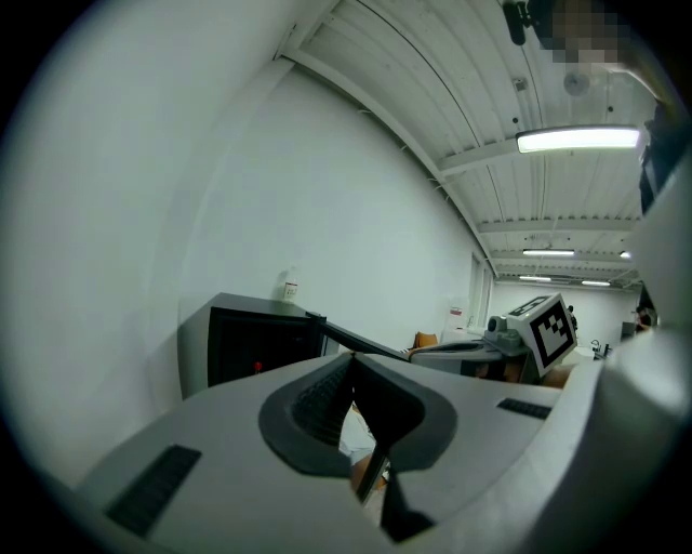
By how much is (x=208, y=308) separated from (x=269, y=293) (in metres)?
0.325

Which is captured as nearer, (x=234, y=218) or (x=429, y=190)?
(x=234, y=218)

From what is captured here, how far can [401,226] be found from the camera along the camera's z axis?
58.08 inches

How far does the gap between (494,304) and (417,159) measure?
5.963m

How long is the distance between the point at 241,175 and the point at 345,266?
0.830 metres

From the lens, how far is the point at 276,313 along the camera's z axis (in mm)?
547

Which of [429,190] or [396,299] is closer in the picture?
[396,299]

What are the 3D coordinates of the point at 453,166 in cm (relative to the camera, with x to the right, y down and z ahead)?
(123.8, -128.2, 152.2)

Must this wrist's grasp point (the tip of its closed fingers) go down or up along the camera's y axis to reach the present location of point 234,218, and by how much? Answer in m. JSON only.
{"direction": "up", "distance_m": 0.337}

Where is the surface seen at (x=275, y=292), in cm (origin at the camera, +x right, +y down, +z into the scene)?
(-40.3, 10.0, 84.6)

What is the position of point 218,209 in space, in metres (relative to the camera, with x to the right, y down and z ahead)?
(-0.637, -0.320, 0.646)

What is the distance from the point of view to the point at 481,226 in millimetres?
2787

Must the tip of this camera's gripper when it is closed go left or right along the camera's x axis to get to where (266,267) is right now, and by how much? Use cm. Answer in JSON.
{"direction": "left", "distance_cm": 44.5}

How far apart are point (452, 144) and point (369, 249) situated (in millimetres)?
1640

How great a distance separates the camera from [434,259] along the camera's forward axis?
74.62 inches

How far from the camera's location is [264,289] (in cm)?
81.0

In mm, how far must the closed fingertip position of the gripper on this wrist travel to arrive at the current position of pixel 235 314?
491

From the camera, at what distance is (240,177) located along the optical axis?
2.268ft

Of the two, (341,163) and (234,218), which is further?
(341,163)

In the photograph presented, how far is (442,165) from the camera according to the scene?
1.623 meters

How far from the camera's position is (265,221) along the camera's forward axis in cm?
79.5

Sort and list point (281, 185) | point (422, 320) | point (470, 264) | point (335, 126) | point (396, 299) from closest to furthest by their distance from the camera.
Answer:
point (281, 185) < point (335, 126) < point (396, 299) < point (422, 320) < point (470, 264)

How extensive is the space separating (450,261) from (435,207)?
0.857m

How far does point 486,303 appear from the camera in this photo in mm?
4551

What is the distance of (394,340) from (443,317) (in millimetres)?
1199

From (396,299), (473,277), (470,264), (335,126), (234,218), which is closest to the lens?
(234,218)

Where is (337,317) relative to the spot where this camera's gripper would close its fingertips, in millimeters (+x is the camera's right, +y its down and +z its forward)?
(-82, 242, 982)
